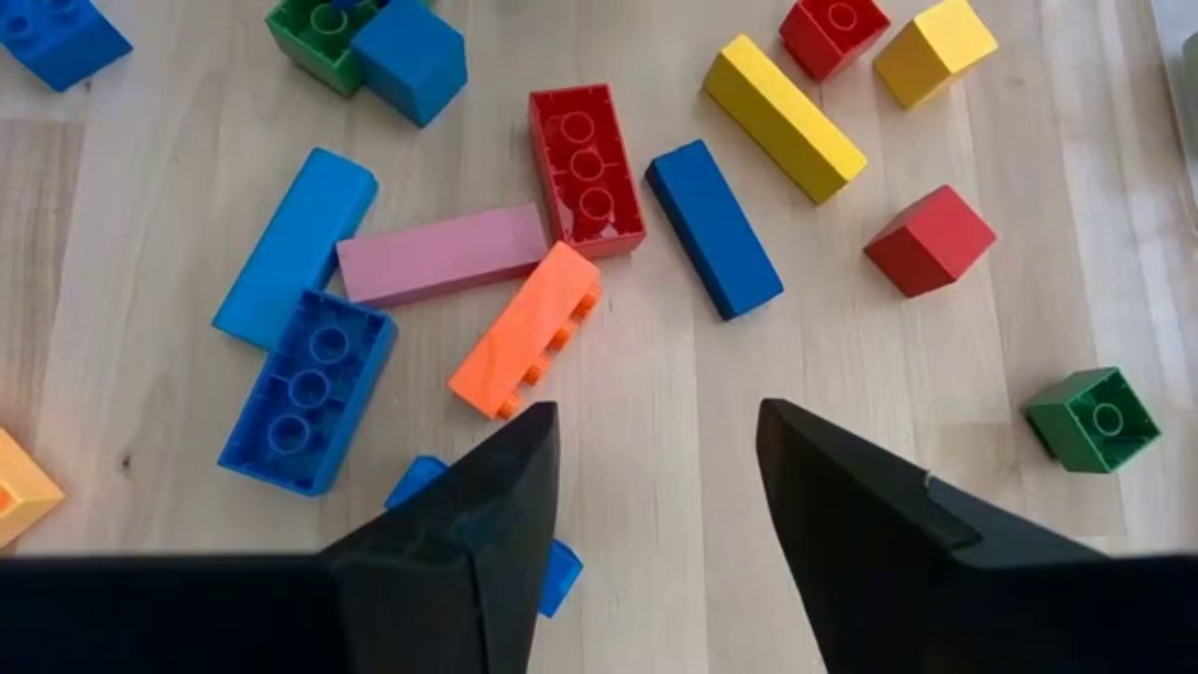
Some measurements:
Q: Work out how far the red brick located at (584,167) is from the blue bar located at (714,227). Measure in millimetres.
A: 56 millimetres.
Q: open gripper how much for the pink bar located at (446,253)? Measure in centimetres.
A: 2.6 centimetres.
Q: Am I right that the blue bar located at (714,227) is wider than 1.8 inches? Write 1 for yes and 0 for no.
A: 0
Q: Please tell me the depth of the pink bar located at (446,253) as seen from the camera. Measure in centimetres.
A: 22.5 centimetres.
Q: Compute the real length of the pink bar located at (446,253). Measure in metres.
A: 0.075 metres.
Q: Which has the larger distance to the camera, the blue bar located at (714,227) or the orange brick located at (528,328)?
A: The blue bar.
